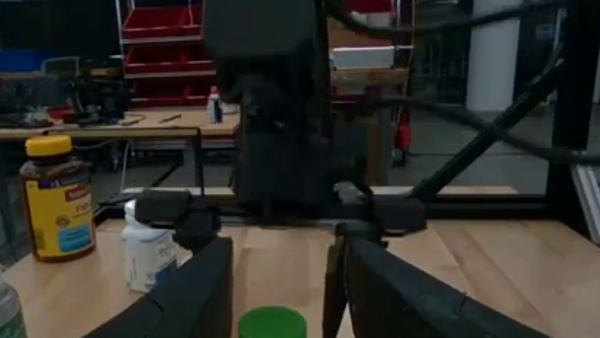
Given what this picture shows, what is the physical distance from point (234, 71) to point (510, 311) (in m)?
0.399

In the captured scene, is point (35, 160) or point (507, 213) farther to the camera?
point (507, 213)

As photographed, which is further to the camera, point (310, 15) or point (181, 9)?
point (181, 9)

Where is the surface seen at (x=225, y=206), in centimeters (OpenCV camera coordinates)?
(-4.8, 2.4, 29.4)

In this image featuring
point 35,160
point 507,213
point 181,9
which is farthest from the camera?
point 181,9

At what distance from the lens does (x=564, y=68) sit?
0.706 m

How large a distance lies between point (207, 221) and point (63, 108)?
2840mm

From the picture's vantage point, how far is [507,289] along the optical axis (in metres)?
0.535

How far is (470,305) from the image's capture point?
0.075 m

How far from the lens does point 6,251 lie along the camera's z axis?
2712 mm

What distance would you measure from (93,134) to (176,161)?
179.7cm

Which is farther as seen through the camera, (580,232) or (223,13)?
(580,232)

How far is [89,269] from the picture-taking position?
0.481 m

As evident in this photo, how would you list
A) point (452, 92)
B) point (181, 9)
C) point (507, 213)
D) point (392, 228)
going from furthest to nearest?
point (452, 92) → point (181, 9) → point (507, 213) → point (392, 228)

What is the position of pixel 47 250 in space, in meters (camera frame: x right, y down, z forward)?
(-0.275, 0.088, 0.482)

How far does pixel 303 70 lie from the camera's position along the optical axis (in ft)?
0.814

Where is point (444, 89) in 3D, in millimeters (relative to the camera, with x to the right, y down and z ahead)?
(1516, -845, 5188)

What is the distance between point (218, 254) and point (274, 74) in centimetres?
16.5

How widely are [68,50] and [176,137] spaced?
285.8 centimetres

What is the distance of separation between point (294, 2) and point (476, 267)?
459 millimetres

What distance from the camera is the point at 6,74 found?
10.879 feet

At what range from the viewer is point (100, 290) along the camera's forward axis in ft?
1.424

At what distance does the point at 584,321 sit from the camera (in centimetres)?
47.5
